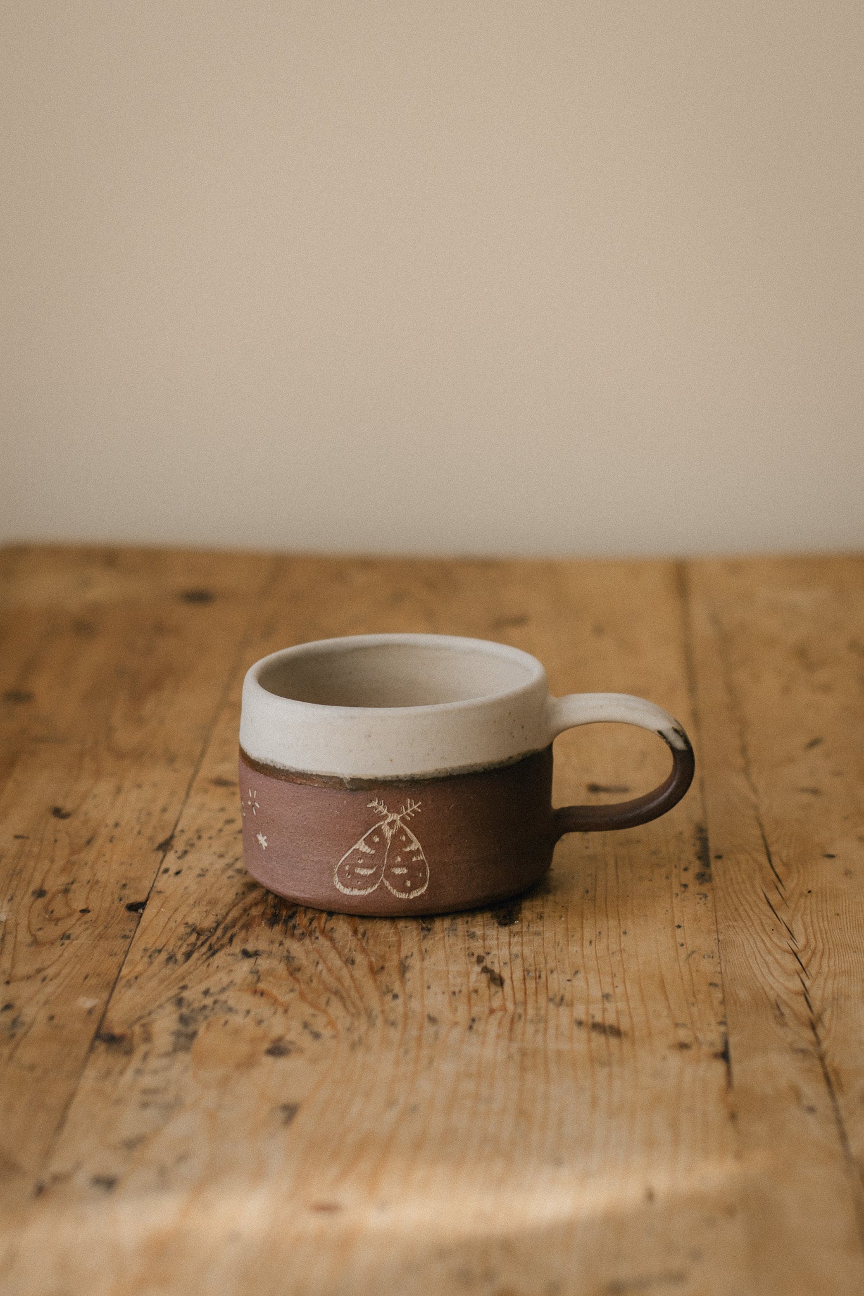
How wide do my fingers need to spread to hold the mug handle, in meters?
=> 0.038
Work out how long the mug rim is. I need it in meters.
=> 0.086
Longest visible extent of the ceramic mug, in meters?
=> 0.121
Could you estimate how far the mug rim is from the camera, in meters?
=> 0.554
